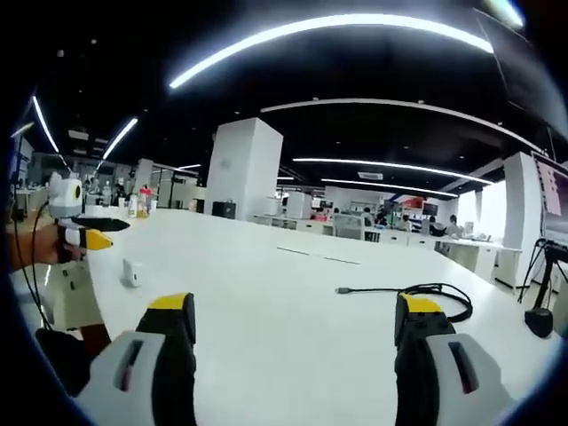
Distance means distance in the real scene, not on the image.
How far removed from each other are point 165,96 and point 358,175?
5235 mm

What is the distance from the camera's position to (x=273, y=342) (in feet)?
0.553

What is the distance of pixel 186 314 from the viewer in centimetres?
7.9

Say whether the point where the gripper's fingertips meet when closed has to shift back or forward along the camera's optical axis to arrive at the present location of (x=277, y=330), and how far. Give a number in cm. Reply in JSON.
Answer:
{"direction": "forward", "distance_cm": 6.4}

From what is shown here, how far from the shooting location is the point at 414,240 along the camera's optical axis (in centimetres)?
212.3

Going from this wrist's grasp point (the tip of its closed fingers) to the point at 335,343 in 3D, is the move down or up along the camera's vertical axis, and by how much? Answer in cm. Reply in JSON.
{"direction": "down", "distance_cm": 8.8}

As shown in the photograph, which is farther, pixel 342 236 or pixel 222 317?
pixel 342 236

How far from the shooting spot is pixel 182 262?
357 mm

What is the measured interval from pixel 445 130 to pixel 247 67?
11.434 feet

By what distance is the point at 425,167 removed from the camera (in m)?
4.066

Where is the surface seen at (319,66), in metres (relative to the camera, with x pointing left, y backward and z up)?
(-0.328, -1.845, 1.957)

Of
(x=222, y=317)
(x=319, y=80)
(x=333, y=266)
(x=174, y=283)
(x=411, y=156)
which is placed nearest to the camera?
(x=222, y=317)

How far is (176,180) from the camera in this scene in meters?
5.635

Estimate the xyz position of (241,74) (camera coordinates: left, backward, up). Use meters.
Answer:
(0.772, -2.072, 2.076)

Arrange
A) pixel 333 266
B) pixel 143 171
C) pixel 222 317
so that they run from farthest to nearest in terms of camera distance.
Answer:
pixel 143 171 → pixel 333 266 → pixel 222 317

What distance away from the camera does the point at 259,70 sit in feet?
6.592

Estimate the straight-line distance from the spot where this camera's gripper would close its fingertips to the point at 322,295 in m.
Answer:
0.200

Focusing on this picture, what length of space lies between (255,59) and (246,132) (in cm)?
161.0

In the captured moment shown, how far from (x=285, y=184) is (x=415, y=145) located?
382.5 cm

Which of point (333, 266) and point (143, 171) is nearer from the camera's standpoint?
point (333, 266)

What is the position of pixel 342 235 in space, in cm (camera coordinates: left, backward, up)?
(-59.0, -227.8, -24.1)

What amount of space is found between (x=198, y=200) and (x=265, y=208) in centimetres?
171.9

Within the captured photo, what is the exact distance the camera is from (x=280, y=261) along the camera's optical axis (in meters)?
0.501

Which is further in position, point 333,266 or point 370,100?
point 370,100

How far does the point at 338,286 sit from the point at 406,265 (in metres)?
0.347

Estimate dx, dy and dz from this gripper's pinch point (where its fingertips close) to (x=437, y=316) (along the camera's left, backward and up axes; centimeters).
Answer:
(-6.3, 6.2, 0.3)

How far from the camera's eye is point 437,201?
506.8 cm
